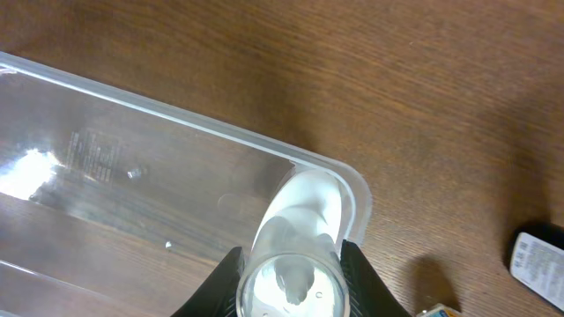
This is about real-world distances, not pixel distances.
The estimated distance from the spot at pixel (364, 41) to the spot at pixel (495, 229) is 179 millimeters.
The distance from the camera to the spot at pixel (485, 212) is 222 millimeters.
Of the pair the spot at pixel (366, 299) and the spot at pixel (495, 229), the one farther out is the spot at pixel (495, 229).
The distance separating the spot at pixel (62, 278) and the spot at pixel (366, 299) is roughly 296 millimeters.
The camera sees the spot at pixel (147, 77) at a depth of 228 millimeters.
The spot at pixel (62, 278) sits 254 millimeters from the camera.
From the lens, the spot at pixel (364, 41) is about 214 millimeters away.
